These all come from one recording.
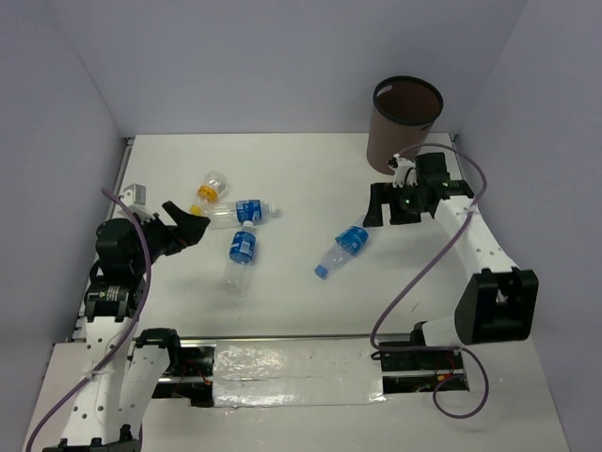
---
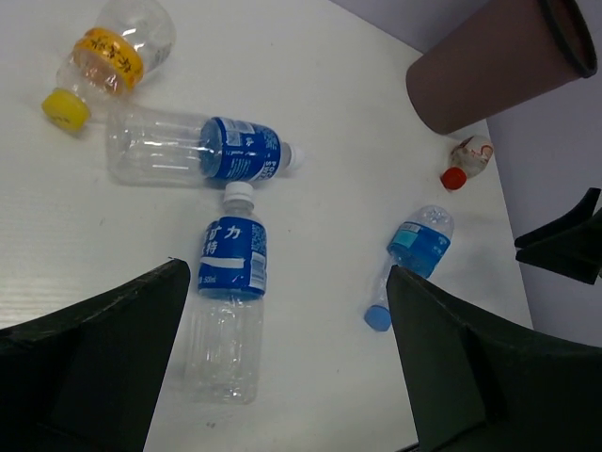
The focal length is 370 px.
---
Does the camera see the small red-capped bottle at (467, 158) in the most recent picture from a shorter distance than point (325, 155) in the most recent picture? No.
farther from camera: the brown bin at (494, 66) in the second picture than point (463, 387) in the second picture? Yes.
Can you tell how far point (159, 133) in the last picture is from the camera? 38.1 cm.
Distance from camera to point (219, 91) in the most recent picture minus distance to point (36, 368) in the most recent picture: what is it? 37.5 cm.
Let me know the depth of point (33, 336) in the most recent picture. 7.1 cm.
